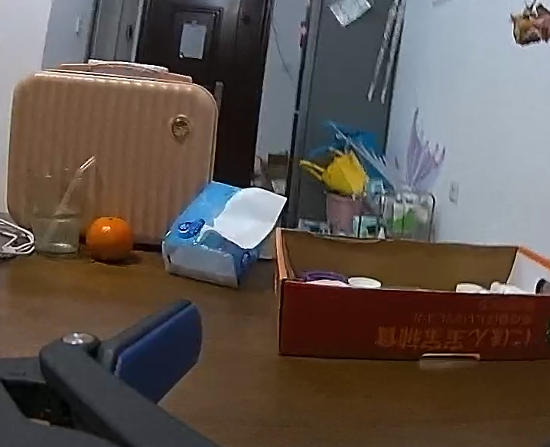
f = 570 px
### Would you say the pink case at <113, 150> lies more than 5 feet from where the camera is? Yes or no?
no

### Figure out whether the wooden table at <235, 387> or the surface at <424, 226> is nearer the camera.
the wooden table at <235, 387>

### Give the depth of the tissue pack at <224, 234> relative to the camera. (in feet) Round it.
about 2 feet

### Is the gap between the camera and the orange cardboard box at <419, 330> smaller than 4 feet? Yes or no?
yes

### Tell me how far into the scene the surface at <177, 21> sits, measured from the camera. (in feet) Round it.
about 16 feet

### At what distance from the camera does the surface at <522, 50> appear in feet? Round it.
about 6 feet

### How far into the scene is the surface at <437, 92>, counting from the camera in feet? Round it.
about 8 feet

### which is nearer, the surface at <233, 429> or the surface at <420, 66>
the surface at <233, 429>

